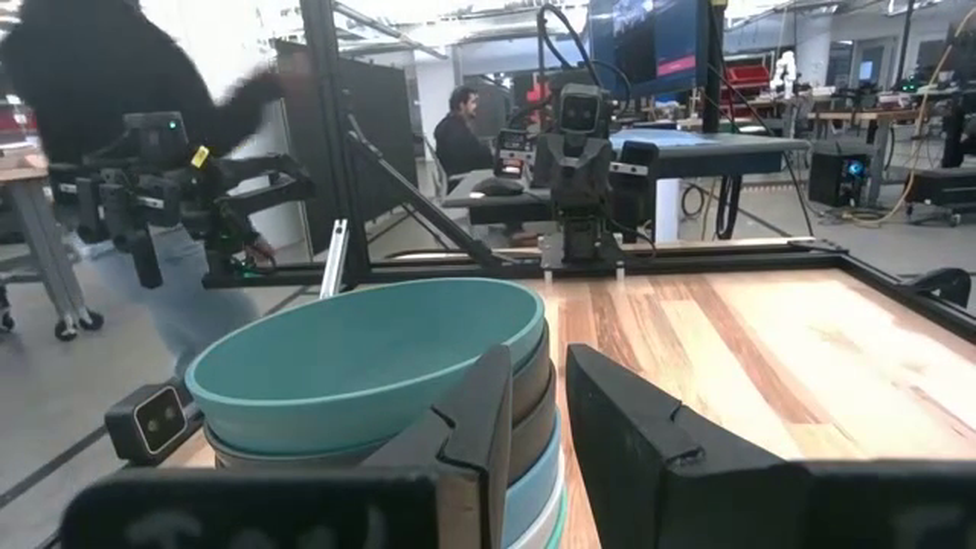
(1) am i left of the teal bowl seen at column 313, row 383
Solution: No.
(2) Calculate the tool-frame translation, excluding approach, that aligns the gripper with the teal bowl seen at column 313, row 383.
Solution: 4.1 inches left; 3.5 inches down.
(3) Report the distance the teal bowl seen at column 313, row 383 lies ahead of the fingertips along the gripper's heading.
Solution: ~5.0 inches.
